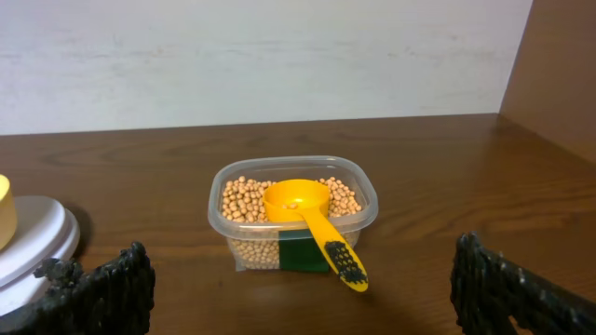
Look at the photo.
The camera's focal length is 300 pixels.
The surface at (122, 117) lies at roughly 581 mm from the camera.
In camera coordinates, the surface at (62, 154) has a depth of 513 mm.
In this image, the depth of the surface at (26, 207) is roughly 333 mm.
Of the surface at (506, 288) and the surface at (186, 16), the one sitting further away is the surface at (186, 16).
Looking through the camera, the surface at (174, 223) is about 366 mm away.
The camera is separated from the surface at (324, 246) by 224 mm.
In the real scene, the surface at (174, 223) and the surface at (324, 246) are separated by 220 mm, point to point.
